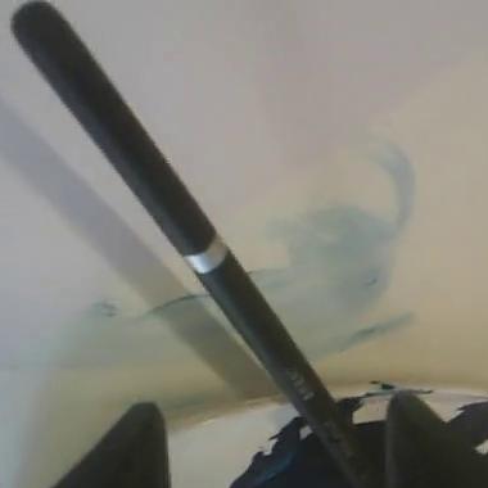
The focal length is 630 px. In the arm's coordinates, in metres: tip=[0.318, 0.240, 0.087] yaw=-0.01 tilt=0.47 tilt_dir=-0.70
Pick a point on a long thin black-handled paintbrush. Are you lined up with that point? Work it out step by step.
Long thin black-handled paintbrush: at (48, 37)
Where the gripper would land: (170, 246)
Gap right in the picture: about -0.025 m
Gap up in the picture: about 0.069 m
Picture right, in the arm's axes = (cos(yaw), sin(yaw)) = (cos(-0.01), sin(-0.01)) = (1.000, -0.010)
Picture up, in the arm's axes = (-sin(yaw), cos(yaw)) = (0.010, 1.000)
Move = gap right * picture right + gap up * picture up = -0.025 * (1.000, -0.010) + 0.069 * (0.010, 1.000) = (-0.024, 0.069) m
Target = tip + move = (0.318, 0.240) + (-0.024, 0.069) = (0.294, 0.309) m
Distance to move = sqrt((-0.024)^2 + 0.069^2) = 0.073 m
Lined up (within 0.02 m)? 0.073 >= 0.02, so no
